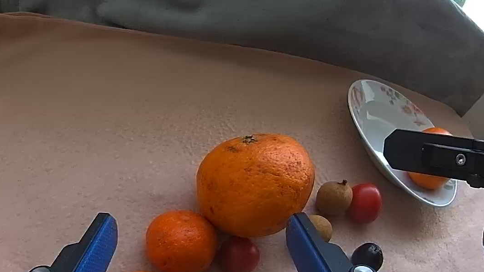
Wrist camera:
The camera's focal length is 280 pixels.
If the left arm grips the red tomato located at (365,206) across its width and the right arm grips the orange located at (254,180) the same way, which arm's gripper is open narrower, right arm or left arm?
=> left arm
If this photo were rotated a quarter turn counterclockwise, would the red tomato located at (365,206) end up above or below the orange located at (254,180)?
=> above
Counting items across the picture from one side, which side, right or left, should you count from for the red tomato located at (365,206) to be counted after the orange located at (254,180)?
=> left
